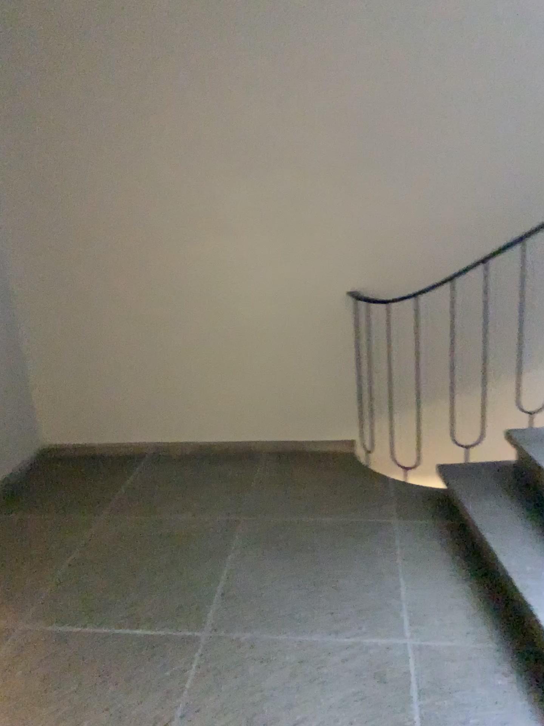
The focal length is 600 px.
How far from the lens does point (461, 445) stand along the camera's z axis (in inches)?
125

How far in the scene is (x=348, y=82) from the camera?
2.81 meters

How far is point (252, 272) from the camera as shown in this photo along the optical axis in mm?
3123

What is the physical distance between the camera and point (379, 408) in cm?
323

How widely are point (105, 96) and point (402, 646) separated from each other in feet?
9.01

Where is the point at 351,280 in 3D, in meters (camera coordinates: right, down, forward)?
(0.41, -0.38, 3.07)

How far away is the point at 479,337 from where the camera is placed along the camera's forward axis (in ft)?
9.76

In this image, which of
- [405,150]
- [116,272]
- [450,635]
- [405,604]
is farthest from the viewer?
[116,272]

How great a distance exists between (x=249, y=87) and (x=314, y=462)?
193 centimetres

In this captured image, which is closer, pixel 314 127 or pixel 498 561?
pixel 498 561

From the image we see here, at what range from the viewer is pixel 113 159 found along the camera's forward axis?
3047 millimetres

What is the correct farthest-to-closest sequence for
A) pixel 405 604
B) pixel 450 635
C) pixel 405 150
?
pixel 405 150 > pixel 405 604 > pixel 450 635

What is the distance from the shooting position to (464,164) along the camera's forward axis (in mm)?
2844

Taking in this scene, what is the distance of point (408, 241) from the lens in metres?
2.97

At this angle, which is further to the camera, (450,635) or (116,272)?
(116,272)

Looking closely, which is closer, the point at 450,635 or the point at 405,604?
the point at 450,635

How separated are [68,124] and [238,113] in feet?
2.87

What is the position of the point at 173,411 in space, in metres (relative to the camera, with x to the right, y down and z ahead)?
(-0.55, 0.32, 3.38)

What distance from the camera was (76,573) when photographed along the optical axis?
2.39 meters

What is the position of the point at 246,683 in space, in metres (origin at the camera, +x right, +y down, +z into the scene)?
(-0.07, 0.99, 1.80)

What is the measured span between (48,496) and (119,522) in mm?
517

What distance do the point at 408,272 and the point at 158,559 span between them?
1793 millimetres

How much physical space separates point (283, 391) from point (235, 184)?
3.67 feet
